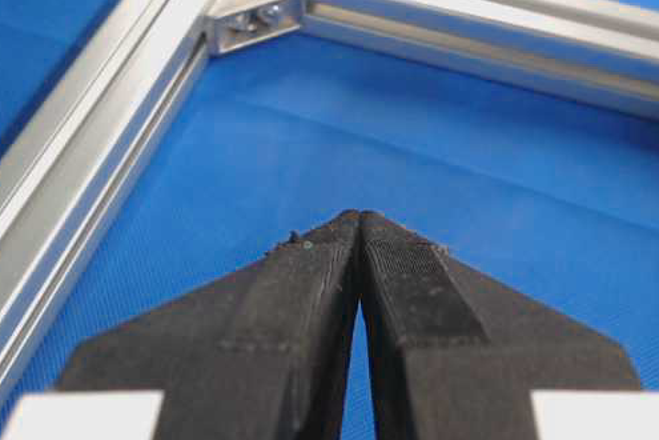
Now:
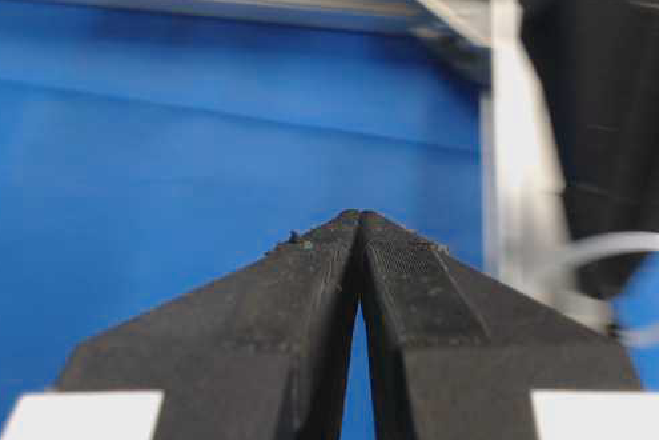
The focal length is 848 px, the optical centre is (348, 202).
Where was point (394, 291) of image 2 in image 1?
on the gripper
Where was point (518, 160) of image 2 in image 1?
out of view
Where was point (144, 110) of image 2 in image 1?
[465, 181]
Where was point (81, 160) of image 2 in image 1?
[402, 227]
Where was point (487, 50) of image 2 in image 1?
out of view
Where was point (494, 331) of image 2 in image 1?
on the gripper
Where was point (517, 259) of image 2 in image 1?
out of view
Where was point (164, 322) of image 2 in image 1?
on the gripper
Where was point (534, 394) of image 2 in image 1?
on the gripper
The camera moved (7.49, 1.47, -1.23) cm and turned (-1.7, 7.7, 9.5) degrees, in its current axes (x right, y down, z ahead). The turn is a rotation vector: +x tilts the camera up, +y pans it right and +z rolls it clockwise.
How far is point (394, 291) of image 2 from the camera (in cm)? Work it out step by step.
In image 1: it moves with the camera, so can't triangulate
Estimated depth ≈ 9.7 cm
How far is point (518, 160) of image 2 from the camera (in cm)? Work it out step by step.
In image 1: out of view, so can't triangulate
Estimated depth ≈ 28.7 cm
